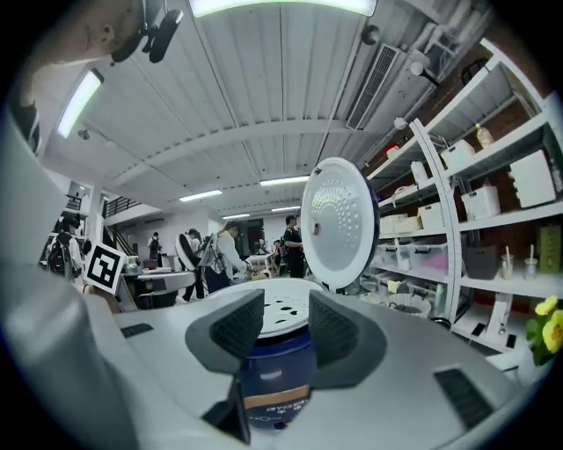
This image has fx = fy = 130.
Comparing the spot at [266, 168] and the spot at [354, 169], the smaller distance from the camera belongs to the spot at [354, 169].
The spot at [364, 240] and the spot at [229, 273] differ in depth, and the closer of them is the spot at [364, 240].
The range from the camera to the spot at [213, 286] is 1.30 metres.
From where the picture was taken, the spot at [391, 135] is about 1.49 metres away.
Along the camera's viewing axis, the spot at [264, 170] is 3.05 metres out.
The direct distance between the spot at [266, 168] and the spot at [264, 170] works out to 0.14 metres.
